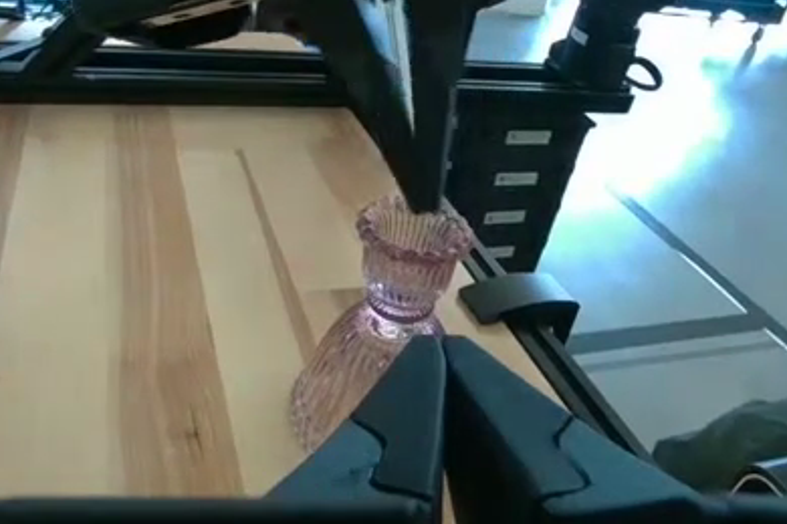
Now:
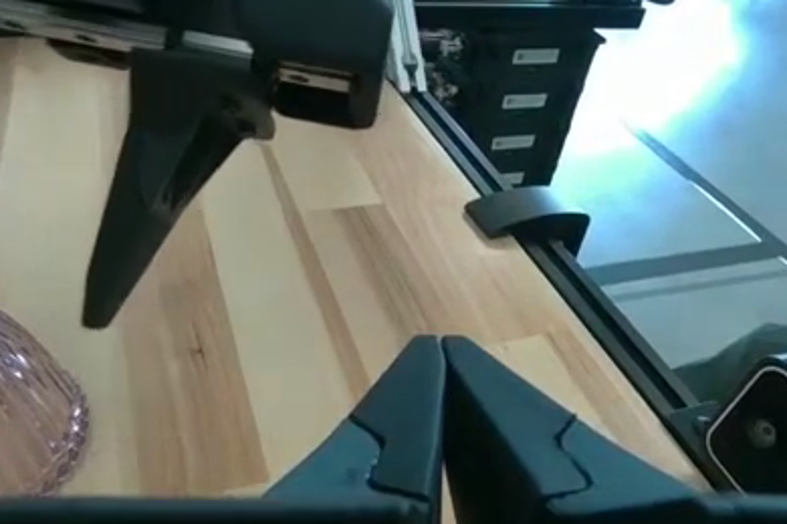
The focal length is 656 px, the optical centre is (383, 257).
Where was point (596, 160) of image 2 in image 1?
[583, 223]
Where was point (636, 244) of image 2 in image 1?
[624, 312]
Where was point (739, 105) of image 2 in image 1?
[724, 178]
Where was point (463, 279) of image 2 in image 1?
hidden
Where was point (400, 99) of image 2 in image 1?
hidden
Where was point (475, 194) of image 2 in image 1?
[469, 279]
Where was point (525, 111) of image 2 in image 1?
[517, 188]
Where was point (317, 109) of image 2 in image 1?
moved
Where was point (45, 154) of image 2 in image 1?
[51, 224]
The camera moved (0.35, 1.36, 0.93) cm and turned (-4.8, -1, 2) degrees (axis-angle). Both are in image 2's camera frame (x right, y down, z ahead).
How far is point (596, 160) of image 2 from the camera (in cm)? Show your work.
Same point in image 1: (583, 223)
Lens distortion: small
Corrected for the turn = (583, 223) rotated by (4.8, 1, -2) degrees = (595, 160)
Shift in x = 595 - 596 = -1 px, too small to triangulate
Depth by eye ≈ 223.6 cm
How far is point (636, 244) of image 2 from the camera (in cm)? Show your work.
Same point in image 1: (624, 312)
Lens distortion: small
Corrected for the turn = (624, 312) rotated by (4.8, 1, -2) degrees = (637, 248)
Shift in y = 248 - 244 = 4 px, too small to triangulate
Depth by eye ≈ 186.5 cm
